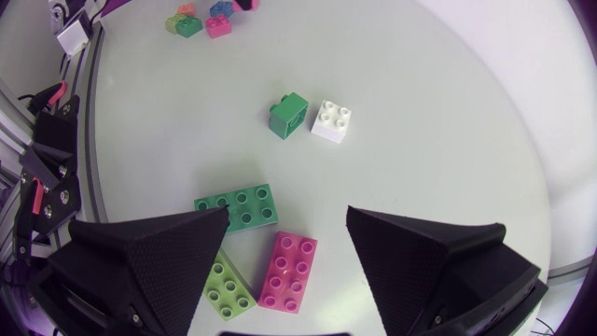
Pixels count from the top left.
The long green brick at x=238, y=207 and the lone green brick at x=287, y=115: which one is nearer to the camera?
long green brick
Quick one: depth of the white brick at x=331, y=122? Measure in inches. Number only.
7.8
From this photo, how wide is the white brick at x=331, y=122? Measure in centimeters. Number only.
3.2
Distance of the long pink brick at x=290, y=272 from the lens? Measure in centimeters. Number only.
14.2
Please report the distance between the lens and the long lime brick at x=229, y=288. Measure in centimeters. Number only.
13.1
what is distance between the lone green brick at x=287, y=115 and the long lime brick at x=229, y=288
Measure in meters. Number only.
0.149
